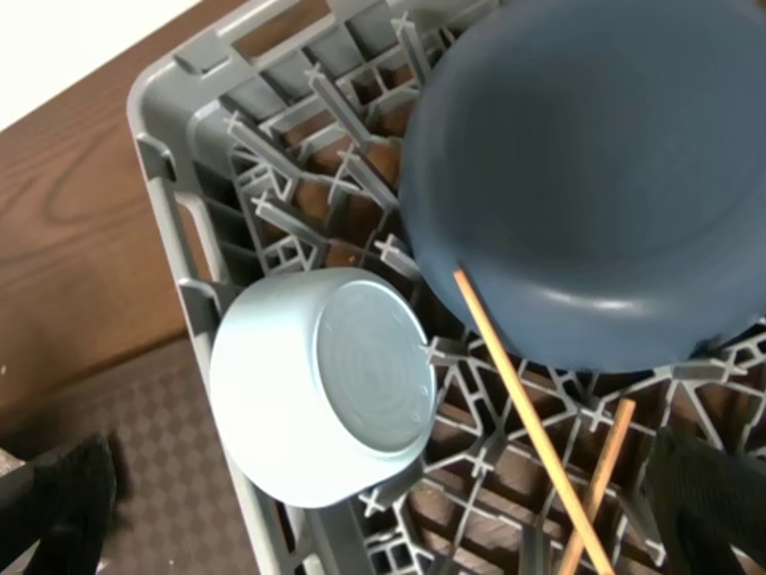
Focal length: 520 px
Where does the grey rack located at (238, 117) sit relative to the end effector, in its frame, along all three axes? -> left by 8 cm; up by 4 cm; forward by 24 cm
